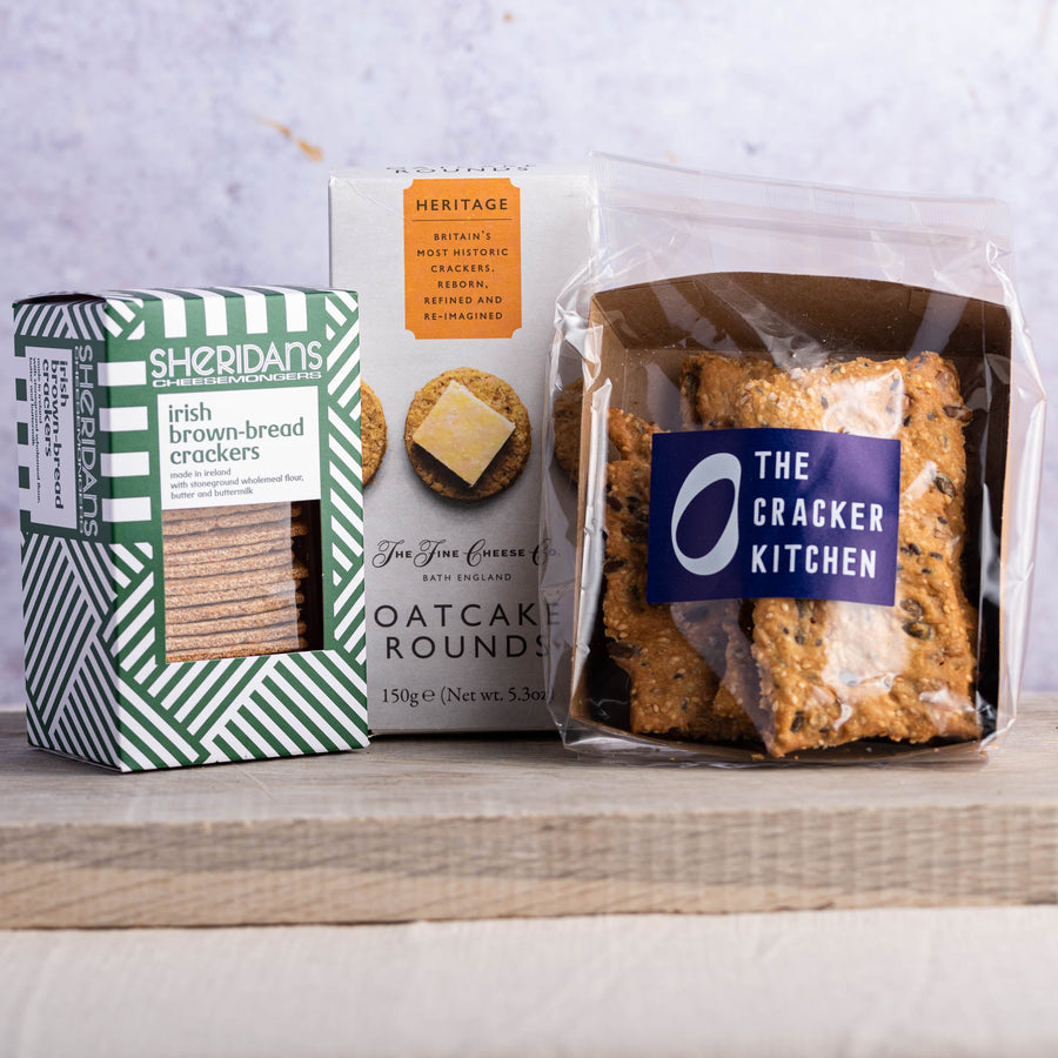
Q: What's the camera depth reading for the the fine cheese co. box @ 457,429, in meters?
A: 0.639
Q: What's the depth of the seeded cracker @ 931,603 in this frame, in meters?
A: 0.589
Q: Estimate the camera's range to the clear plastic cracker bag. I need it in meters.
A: 0.586
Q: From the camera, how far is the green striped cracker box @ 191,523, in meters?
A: 0.597
